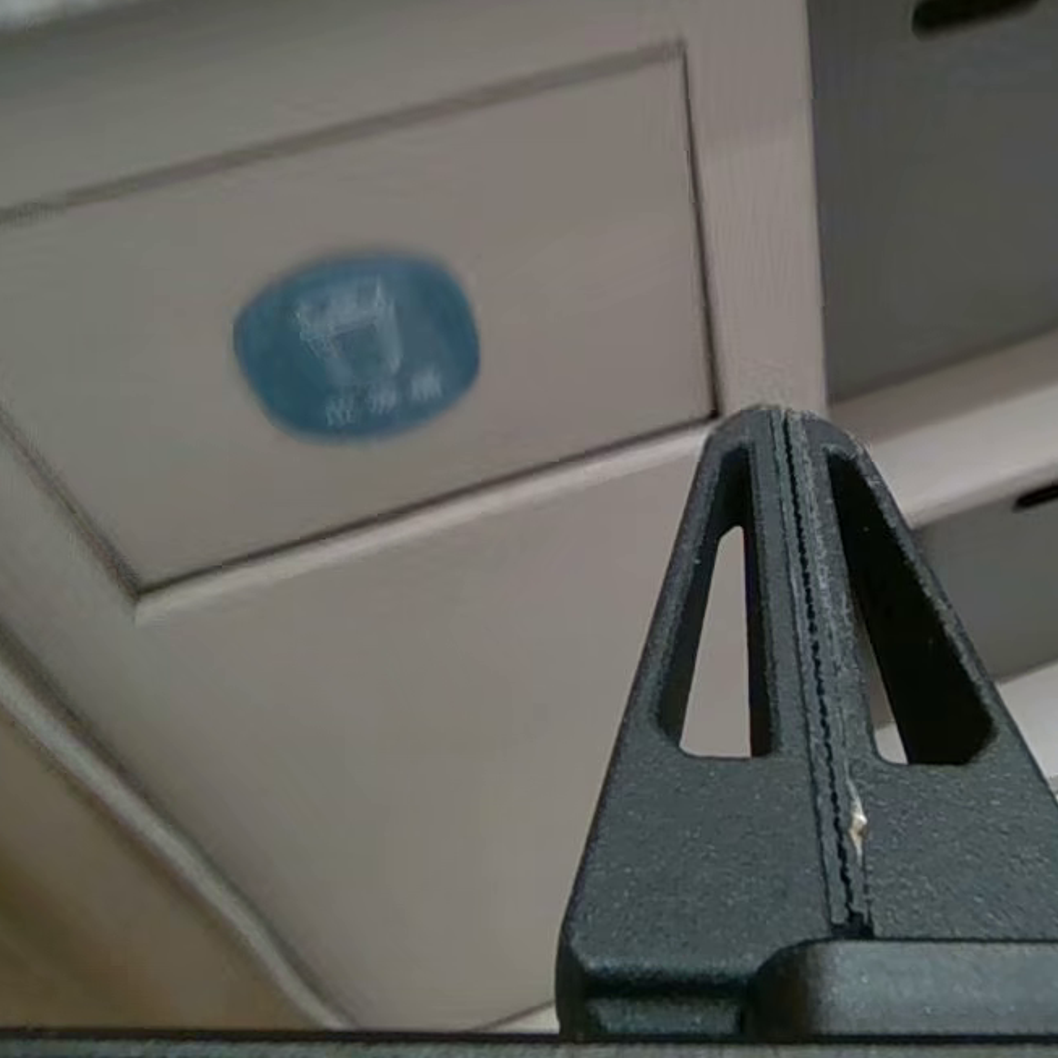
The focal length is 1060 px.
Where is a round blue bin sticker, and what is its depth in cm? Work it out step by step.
Pixel: (354, 331)
Edge pixels: (246, 379), (472, 314)
Apparent size = sqrt((472 - 246)**2 + (379 - 314)**2) = 235 px
True size ~ 9.9 cm
Depth = focal length * true size / apparent size = 1060 * 9.9 / 235 = 44.7 cm
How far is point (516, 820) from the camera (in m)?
0.689
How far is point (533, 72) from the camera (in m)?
0.398
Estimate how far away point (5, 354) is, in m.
0.401
